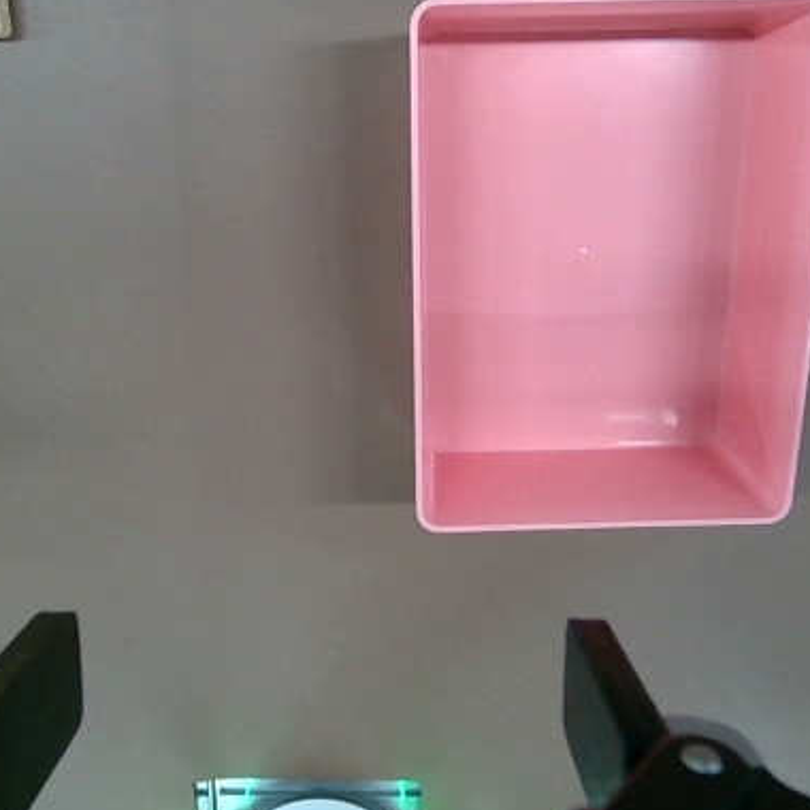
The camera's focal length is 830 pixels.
Q: What is the projected distance from the fingertips to the bin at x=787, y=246 along the approach direction, in cm? Format: JSON
A: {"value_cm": 35.5}
Q: what's the side-to-side gap from the fingers to the bin
[cm] Format: JSON Count right as positive.
A: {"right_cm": 26.4}
Q: I'm the arm. In my wrist camera, how far is the bin above or below where I'm pointing, in cm? Format: JSON Use signs: + is up.
A: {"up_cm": 7.3}
